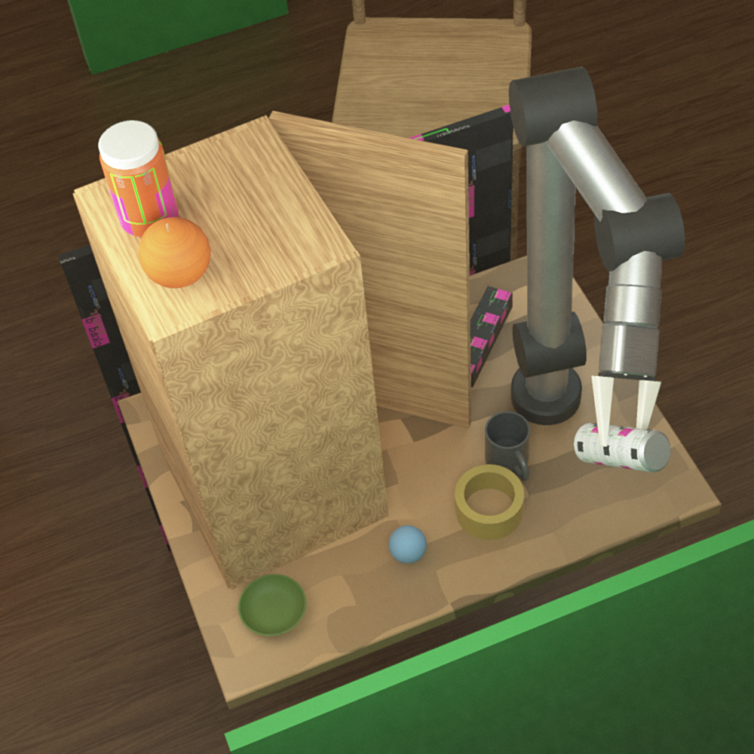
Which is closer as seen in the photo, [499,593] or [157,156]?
[157,156]

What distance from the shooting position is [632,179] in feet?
5.831

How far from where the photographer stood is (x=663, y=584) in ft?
4.917

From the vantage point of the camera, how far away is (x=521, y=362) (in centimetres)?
212.2

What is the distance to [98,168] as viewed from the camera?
12.303 feet

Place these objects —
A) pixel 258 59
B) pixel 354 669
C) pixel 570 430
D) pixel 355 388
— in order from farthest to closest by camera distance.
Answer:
pixel 258 59 > pixel 354 669 > pixel 570 430 > pixel 355 388

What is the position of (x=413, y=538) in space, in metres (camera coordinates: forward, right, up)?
(2.034, 0.053, -0.236)

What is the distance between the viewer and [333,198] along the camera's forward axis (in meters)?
1.866

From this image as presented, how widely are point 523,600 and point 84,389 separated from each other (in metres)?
1.166

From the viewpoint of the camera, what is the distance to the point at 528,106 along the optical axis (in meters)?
1.740

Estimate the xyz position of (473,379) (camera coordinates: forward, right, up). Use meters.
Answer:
(2.237, 0.154, -0.004)

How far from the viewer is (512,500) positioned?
6.955 ft

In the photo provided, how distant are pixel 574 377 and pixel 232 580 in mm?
626

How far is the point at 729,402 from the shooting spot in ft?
10.430

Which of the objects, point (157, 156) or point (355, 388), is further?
point (355, 388)

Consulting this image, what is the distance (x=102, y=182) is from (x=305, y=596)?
2.226 ft

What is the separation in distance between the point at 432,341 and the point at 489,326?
251 millimetres
